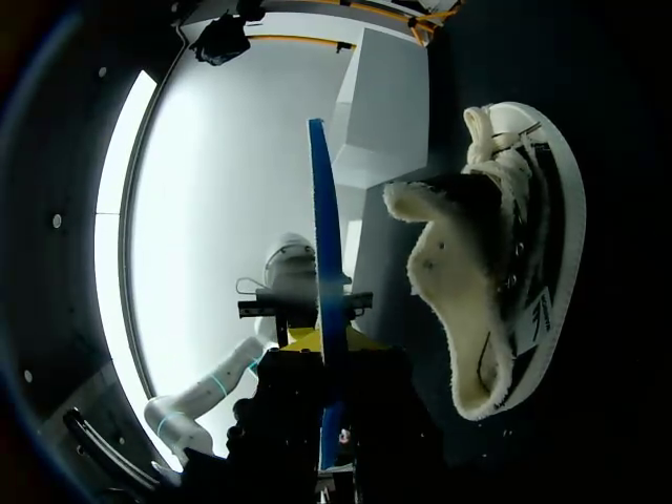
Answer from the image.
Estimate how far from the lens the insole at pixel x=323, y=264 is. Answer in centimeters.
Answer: Somewhere near 9 centimeters.
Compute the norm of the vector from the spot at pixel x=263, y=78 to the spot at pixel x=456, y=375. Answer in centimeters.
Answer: It comes to 192 centimeters.
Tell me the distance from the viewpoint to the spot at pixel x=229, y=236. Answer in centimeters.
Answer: It's about 136 centimeters away.
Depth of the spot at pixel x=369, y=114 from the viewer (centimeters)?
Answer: Roughly 30 centimeters.
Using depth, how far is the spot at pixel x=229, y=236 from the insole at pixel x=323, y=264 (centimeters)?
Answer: I get 147 centimeters.
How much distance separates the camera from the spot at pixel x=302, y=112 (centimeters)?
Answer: It's roughly 134 centimeters from the lens.
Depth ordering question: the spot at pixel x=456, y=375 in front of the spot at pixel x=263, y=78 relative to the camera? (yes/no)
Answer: yes
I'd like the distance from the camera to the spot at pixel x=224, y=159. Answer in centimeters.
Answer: That's 130 centimeters.
